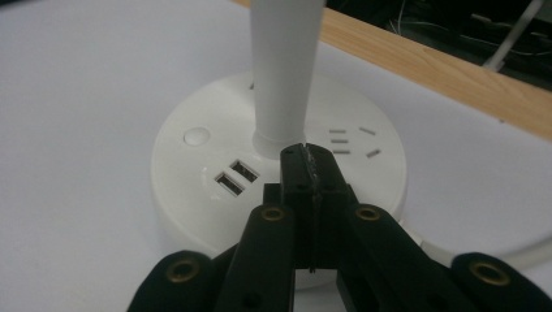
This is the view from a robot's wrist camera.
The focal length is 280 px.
Camera distance of the surface at [95, 284]? -> 4.7 in.
Is the surface at [33, 299] more remote from the camera than the surface at [359, 258]? (yes/no) -> Yes.
So how far away from us is the surface at [439, 113] in this picture? -> 7.6 in.
Quick sanity check: the surface at [83, 187] more than 2 in out from the camera? (yes/no) -> Yes.
Let me check the distance from the surface at [95, 284] to the surface at [439, 113]. -> 8.6 in.
how far is the surface at [194, 151] from the surface at [326, 182] in real life -> 2.7 in.
If I'm looking through this camera, how far away is the surface at [194, 151]? -> 5.0 in.
Find the depth of the surface at [326, 182]. -> 3.2 in.
